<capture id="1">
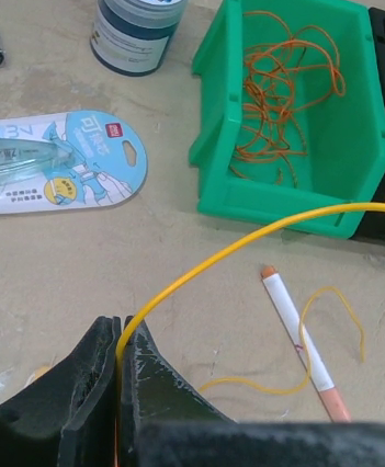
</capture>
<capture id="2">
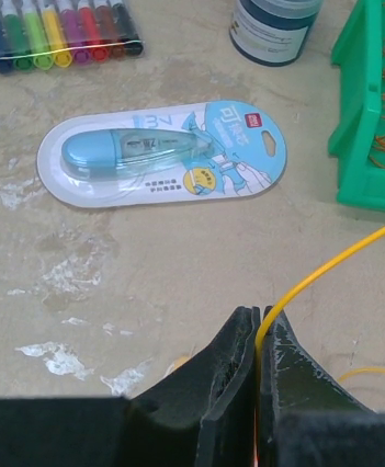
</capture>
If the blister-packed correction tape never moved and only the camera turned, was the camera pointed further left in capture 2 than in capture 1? yes
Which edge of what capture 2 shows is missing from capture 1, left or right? left
